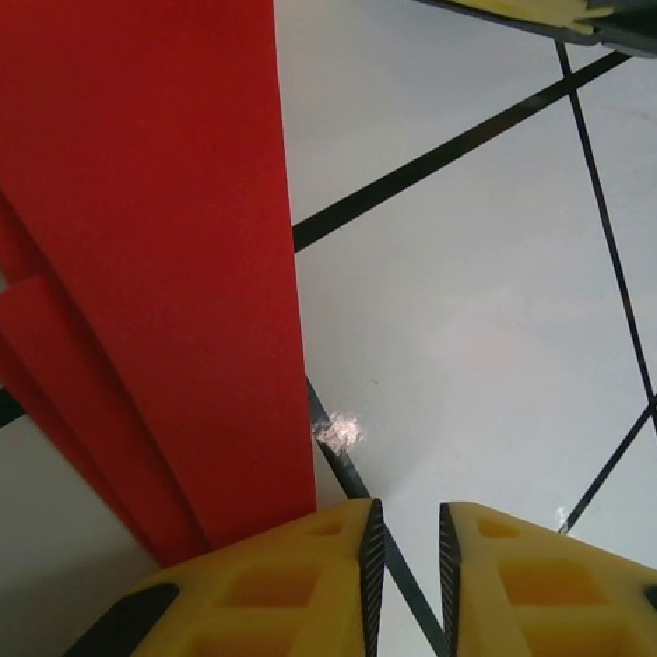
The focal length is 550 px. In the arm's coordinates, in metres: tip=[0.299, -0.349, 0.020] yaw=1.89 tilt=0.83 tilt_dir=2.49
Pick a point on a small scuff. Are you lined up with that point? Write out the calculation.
Small scuff: at (338, 432)
Spot straight below the gripper: (370, 508)
Error right in the picture ~ -0.007 m
Error up in the picture ~ 0.016 m
Picture right, in the arm's axes = (cos(yaw), sin(yaw)) = (cos(1.89), sin(1.89)) = (-0.314, 0.949)
Picture up, in the arm's axes = (-sin(yaw), cos(yaw)) = (-0.949, -0.314)
Move = error right * picture right + error up * picture up = -0.007 * (-0.314, 0.949) + 0.016 * (-0.949, -0.314) = (-0.013, -0.012) m
Target = tip + move = (0.299, -0.349) + (-0.013, -0.012) = (0.286, -0.361) m
Length of the move = sqrt((-0.013)**2 + (-0.012)**2) = 0.018 m
Lined up (within 0.02 m)? 0.018 < 0.02, so yes
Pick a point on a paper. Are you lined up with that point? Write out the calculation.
Paper: at (140, 266)
Spot straight below the gripper: (370, 508)
Error right in the picture ~ -0.040 m
Error up in the picture ~ 0.043 m
Picture right, in the arm's axes = (cos(yaw), sin(yaw)) = (cos(1.89), sin(1.89)) = (-0.314, 0.949)
Picture up, in the arm's axes = (-sin(yaw), cos(yaw)) = (-0.949, -0.314)
Move = error right * picture right + error up * picture up = -0.040 * (-0.314, 0.949) + 0.043 * (-0.949, -0.314) = (-0.028, -0.051) m
Target = tip + move = (0.299, -0.349) + (-0.028, -0.051) = (0.271, -0.400) m
Length of the move = sqrt((-0.028)**2 + (-0.051)**2) = 0.058 m
Lined up (within 0.02 m)? 0.058 >= 0.02, so no
